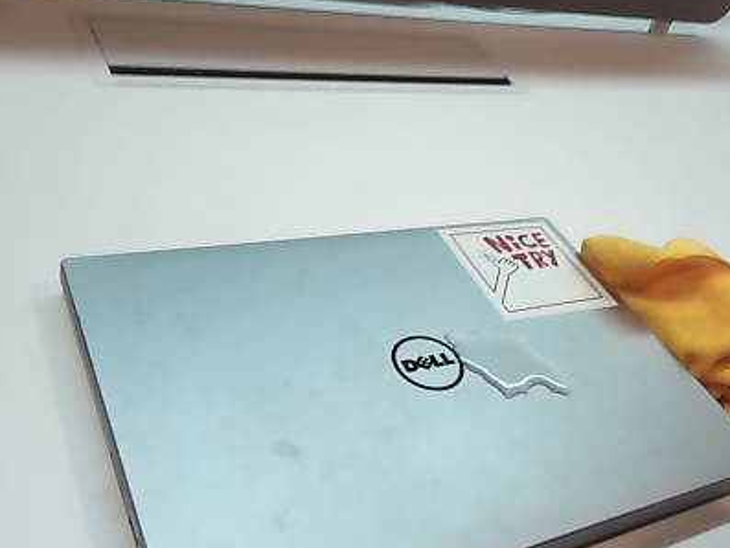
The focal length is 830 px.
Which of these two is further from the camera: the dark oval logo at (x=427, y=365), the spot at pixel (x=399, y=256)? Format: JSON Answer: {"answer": "spot at pixel (x=399, y=256)"}
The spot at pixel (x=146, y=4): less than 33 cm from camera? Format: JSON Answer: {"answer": false}
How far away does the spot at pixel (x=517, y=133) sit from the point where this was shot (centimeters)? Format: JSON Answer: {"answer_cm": 72.7}
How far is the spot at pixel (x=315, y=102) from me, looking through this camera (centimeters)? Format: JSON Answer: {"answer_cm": 68.0}
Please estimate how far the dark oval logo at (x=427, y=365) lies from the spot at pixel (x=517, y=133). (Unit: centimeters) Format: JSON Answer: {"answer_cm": 34.8}
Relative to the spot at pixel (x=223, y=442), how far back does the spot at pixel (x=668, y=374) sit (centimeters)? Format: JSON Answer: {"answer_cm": 10.7}
